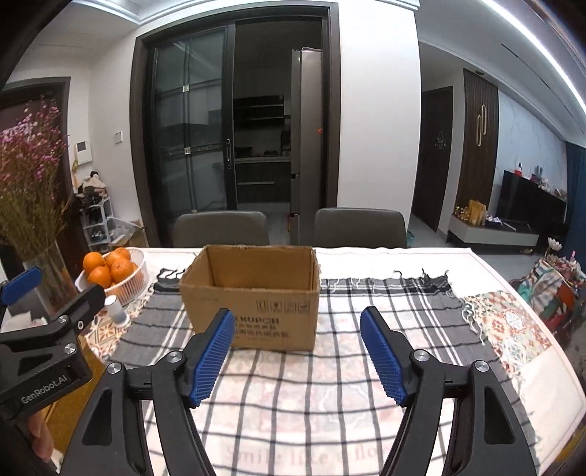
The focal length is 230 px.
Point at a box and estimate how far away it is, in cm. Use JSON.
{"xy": [269, 294], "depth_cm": 32.6}
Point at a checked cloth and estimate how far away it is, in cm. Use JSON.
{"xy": [285, 413], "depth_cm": 28.6}
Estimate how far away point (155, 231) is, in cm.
167.7
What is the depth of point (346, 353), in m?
0.392
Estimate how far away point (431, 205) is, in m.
2.840
